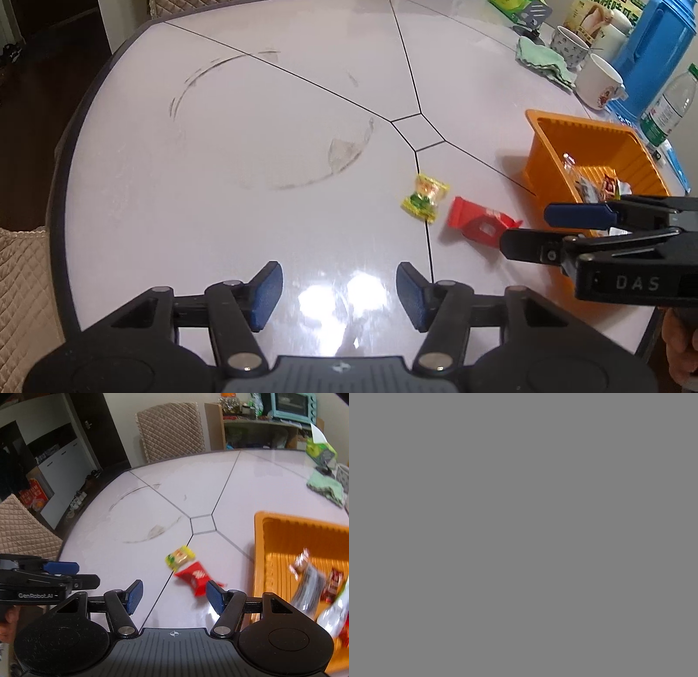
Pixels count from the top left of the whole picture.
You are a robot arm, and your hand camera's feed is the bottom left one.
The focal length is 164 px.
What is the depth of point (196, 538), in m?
0.297
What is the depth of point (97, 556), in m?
0.324
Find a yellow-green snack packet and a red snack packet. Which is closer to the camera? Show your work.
Yellow-green snack packet: at (180, 557), depth ≈ 26.3 cm
Red snack packet: at (194, 574), depth ≈ 21.6 cm
Comparison: 21.6 < 26.3
Answer: red snack packet
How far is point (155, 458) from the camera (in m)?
1.073
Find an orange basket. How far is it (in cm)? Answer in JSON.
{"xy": [259, 545], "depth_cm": 18.1}
